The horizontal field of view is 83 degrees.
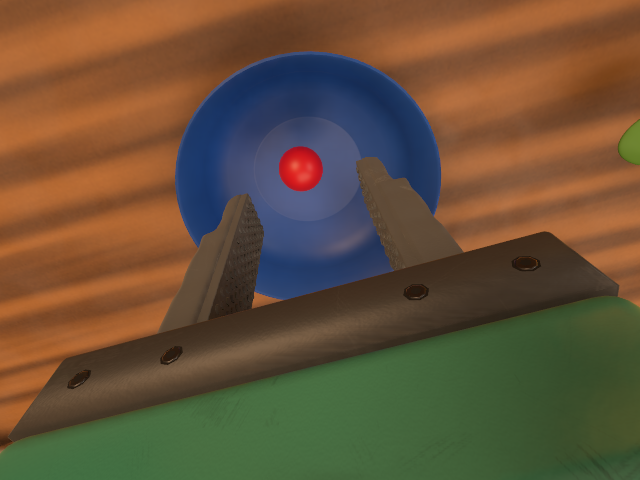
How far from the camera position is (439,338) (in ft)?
0.19

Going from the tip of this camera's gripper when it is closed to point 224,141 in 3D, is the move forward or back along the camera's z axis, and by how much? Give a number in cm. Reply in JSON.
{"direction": "forward", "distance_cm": 8.2}

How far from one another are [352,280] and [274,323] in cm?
22.6

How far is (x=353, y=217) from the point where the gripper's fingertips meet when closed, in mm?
132

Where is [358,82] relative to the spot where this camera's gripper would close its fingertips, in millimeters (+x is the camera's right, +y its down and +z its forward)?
(32, -82, 53)

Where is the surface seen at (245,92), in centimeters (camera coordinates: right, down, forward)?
(-5.0, -9.8, 24.0)

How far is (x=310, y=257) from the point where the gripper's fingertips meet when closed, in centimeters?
13.7

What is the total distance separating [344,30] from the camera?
253 millimetres

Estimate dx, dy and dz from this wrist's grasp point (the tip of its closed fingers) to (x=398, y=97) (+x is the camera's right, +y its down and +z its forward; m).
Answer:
(0.055, -0.067, 0.040)

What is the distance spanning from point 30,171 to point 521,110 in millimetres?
396

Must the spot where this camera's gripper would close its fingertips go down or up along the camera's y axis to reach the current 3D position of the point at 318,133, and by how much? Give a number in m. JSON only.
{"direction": "up", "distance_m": 0.061}

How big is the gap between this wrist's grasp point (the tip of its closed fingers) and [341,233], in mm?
135

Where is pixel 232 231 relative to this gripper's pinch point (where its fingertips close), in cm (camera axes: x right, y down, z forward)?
(-2.9, 1.8, -3.9)

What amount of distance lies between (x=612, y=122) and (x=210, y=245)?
0.34 meters

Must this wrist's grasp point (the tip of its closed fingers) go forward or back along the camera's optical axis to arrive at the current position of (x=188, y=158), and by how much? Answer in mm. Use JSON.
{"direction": "forward", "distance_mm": 52}

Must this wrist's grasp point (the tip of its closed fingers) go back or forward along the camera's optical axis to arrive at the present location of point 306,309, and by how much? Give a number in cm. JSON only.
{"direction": "back", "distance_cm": 11.1}

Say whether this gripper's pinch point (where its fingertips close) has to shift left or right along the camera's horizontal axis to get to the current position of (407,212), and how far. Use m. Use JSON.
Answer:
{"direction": "right", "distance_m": 0.035}

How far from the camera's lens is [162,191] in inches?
11.93

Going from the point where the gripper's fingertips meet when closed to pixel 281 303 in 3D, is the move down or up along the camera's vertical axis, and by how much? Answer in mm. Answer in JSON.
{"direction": "down", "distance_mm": 35}

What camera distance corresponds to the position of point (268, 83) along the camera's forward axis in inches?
9.54
